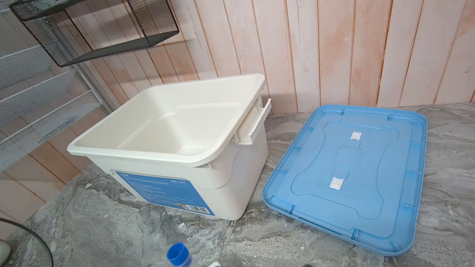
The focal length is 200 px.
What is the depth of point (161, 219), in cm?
42.4
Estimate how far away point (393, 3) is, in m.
0.390
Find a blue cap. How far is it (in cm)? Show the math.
Pixel: (178, 253)
Endpoints: (170, 247), (189, 265)
Size in pixels = √((189 − 170)² + (265 − 247)²) = 26 px
True size ≈ 2.2 cm
Distance = focal length × true size / size in pixels = 200 × 2.2 / 26 = 16.9 cm
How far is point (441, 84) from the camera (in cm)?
44.8
